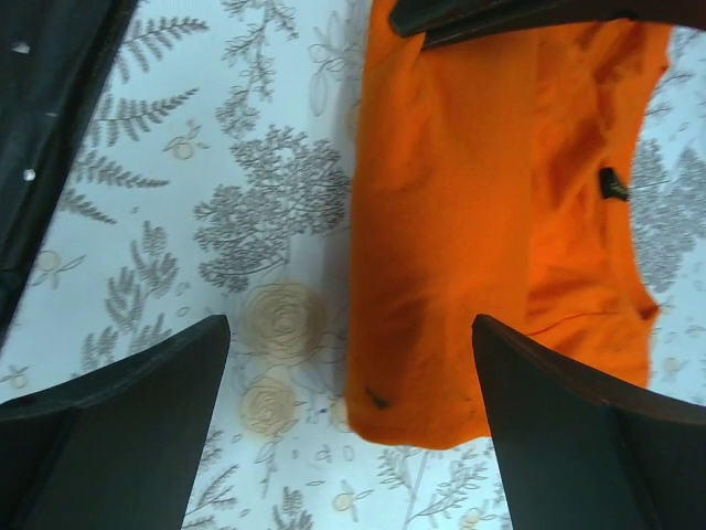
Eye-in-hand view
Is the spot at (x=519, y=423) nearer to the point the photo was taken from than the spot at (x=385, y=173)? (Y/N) Y
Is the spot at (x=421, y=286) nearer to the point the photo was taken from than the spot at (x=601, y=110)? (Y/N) Y
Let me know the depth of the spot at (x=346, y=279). 21.4 centimetres
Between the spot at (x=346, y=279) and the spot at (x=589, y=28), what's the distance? 18.0 centimetres
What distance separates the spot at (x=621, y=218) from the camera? 24.2 centimetres
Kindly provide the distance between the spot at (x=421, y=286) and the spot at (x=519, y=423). 7.3 centimetres
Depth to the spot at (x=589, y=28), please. 22.1 centimetres
